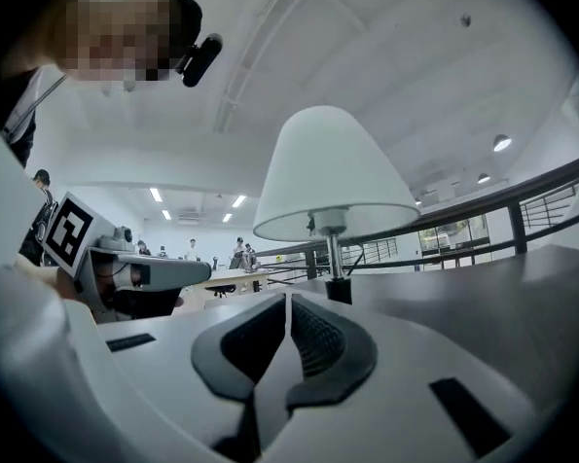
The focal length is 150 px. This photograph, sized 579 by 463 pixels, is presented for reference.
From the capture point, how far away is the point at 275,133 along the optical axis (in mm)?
2975

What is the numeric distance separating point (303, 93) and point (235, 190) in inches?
86.71

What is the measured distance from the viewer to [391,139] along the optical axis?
308.7cm

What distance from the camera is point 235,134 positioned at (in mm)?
2645

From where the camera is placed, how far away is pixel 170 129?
6.503 feet

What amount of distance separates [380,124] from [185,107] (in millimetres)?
4164

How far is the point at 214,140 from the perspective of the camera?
240.7 centimetres

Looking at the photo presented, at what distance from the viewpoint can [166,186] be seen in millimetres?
1970

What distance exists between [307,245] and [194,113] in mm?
3042

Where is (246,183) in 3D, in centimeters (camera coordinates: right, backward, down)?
(-82.6, -268.3, -92.3)

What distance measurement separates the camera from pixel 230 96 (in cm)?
176.3

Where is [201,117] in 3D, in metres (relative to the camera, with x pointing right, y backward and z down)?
(-1.648, -2.071, -2.117)

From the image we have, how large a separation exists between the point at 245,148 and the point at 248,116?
25.99 inches

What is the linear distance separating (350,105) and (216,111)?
262.1cm

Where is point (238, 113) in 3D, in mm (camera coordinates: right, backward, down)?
(-997, -2300, -2292)

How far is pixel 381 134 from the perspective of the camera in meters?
2.985

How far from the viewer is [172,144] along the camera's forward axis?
199.9 cm
